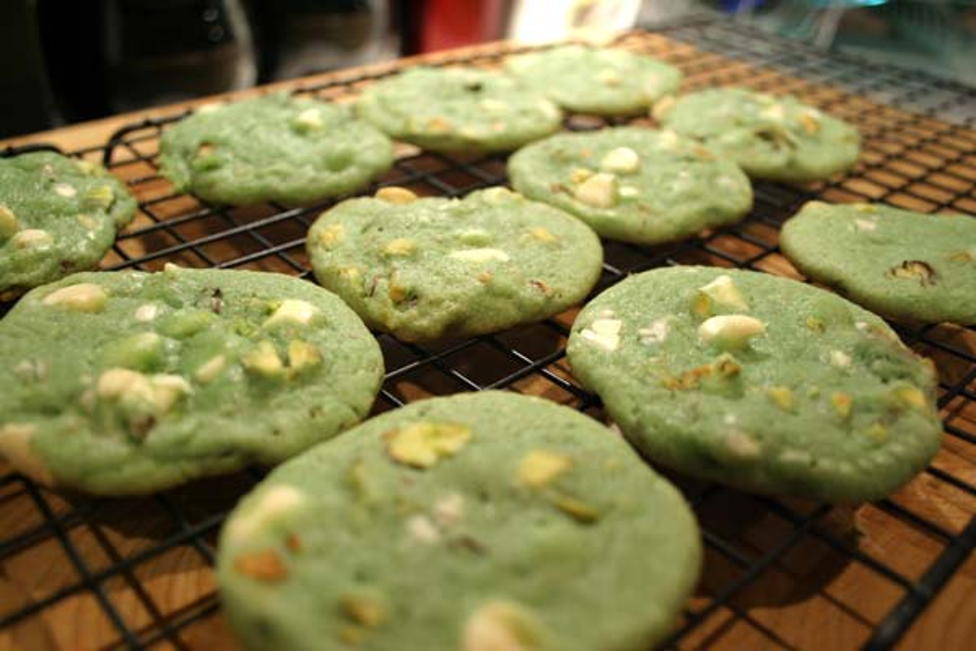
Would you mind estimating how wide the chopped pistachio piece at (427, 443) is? Roughly 0.7 cm.
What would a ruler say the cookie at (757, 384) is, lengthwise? Roughly 6.7 cm.
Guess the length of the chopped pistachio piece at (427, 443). Roughly 1.3 cm.
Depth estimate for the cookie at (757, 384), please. Roughly 21.1 cm.
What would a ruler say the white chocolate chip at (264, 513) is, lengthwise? Roughly 1.3 cm.
